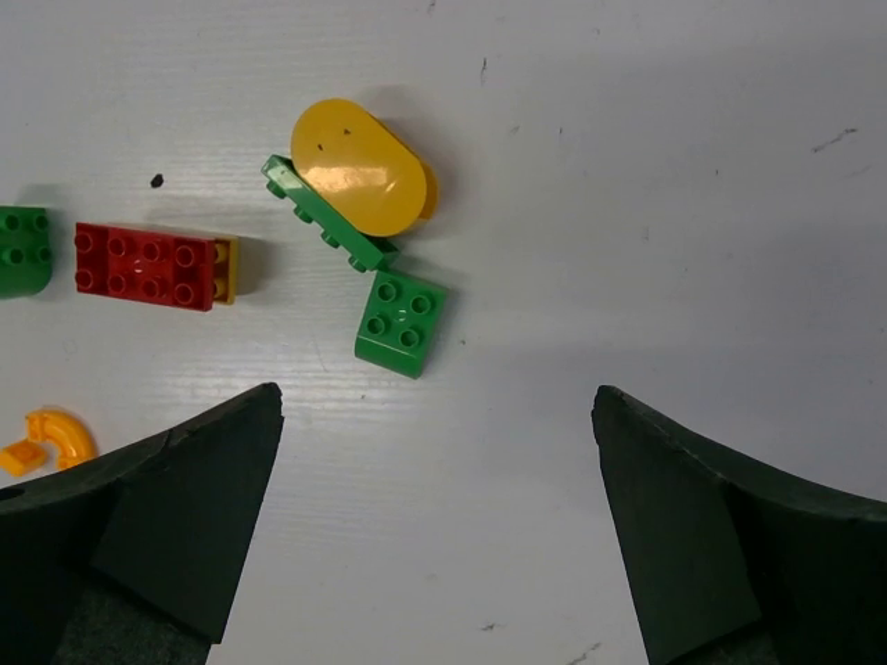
the red brick located at column 148, row 263, width Answer: 3.1 cm.
please estimate depth for the green brick located at column 404, row 323 Answer: 24.6 cm.
Estimate the distance from the camera to the green plate. Answer: 22.9 cm.
Compute the depth of the red brick located at column 148, row 263 in camera coordinates. Answer: 23.6 cm.
